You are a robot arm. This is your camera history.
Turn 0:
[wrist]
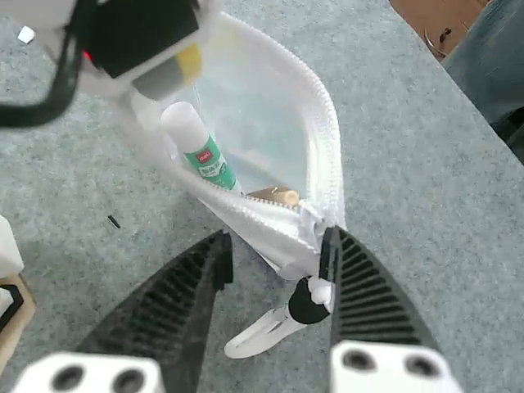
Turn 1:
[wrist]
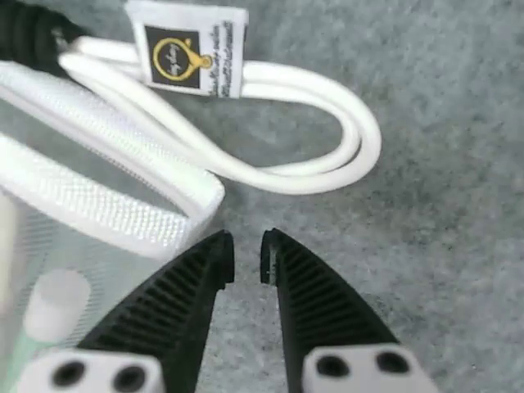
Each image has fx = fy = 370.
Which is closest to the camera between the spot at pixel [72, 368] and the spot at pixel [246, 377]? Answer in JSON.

{"estimate": "spot at pixel [72, 368]"}

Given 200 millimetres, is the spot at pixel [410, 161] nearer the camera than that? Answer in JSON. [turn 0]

{"estimate": false}

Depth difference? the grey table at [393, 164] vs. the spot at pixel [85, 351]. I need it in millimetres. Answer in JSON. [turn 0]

{"estimate_mm": 294}

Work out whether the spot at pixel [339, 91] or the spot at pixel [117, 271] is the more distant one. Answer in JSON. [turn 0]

{"estimate": "spot at pixel [339, 91]"}

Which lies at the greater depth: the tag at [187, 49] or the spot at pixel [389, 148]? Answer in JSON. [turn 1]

{"estimate": "spot at pixel [389, 148]"}

